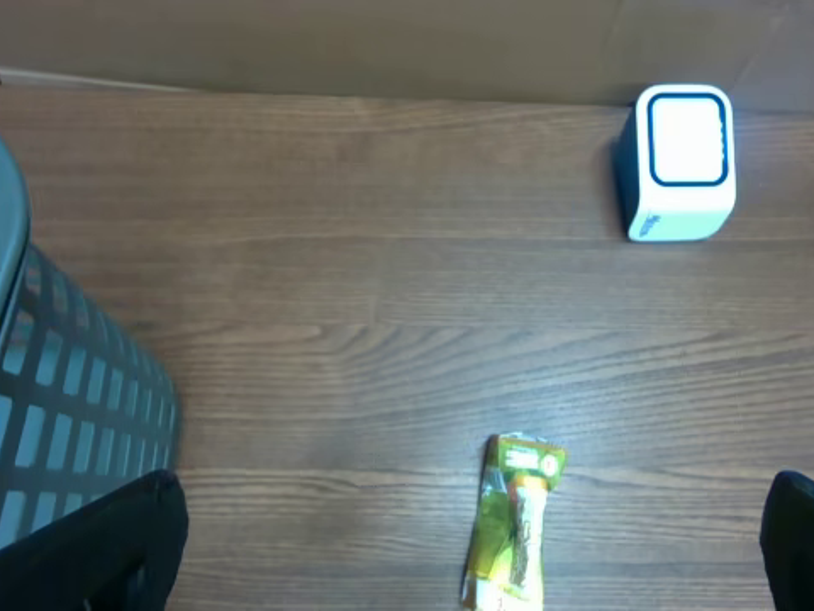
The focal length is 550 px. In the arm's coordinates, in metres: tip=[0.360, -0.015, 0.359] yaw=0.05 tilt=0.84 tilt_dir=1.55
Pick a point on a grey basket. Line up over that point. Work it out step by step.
Grey basket: at (50, 409)
Where the gripper would land: (428, 521)
Offset right in the picture ≈ -0.185 m
Offset up in the picture ≈ 0.045 m
Picture right, in the arm's axes = (cos(yaw), sin(yaw)) = (cos(0.05), sin(0.05)) = (0.999, 0.050)
Picture up, in the arm's axes = (-sin(yaw), cos(yaw)) = (-0.050, 0.999)
Move = offset right · picture right + offset up · picture up = -0.185 · (0.999, 0.050) + 0.045 · (-0.050, 0.999) = (-0.187, 0.036) m
Target = tip + move = (0.360, -0.015) + (-0.187, 0.036) = (0.173, 0.021) m
Length of the move = √((-0.187)² + 0.036²) = 0.190 m
Lined up before the move (within 0.02 m)? 0.190 ≥ 0.02, so no
